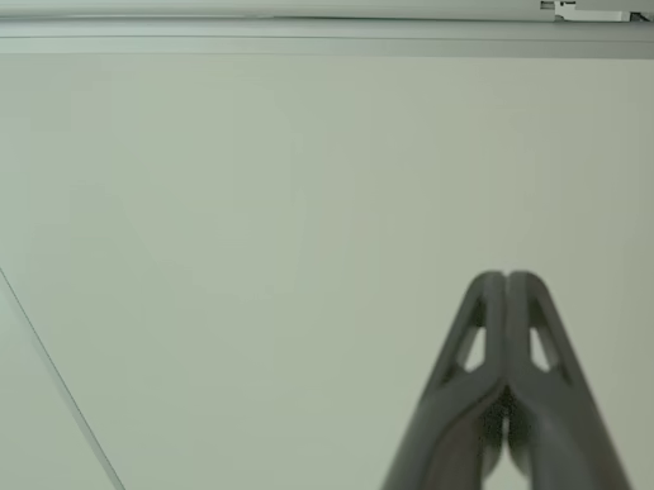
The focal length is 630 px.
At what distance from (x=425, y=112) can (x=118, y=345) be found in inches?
24.72

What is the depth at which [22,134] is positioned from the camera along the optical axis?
0.878 meters

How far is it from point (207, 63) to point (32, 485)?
3.233ft

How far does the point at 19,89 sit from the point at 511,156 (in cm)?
57.4

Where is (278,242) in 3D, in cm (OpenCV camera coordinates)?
(-5.9, -0.5, 85.9)

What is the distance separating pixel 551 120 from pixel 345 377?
516 millimetres

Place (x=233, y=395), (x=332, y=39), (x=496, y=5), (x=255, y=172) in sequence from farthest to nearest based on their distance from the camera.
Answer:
(x=233, y=395) → (x=255, y=172) → (x=332, y=39) → (x=496, y=5)

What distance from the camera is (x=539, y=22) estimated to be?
606 millimetres

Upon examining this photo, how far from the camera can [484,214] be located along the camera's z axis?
74.4 cm

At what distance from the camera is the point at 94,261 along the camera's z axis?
3.188ft

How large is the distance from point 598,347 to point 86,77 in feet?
2.346

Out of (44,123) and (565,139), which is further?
(44,123)

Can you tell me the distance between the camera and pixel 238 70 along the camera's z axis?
0.738m

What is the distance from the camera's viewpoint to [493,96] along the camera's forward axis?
2.164ft

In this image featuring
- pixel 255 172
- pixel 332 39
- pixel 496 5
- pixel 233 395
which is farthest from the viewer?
pixel 233 395

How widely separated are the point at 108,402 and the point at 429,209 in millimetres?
679

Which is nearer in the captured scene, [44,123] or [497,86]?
[497,86]

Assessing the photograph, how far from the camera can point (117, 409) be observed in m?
1.157

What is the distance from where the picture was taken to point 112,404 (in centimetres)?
115.2

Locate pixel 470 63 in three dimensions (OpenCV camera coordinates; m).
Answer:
(0.149, -0.195, 0.649)

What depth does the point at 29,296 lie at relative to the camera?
1044 mm

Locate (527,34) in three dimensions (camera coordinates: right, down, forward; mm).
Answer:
(201, -220, 614)
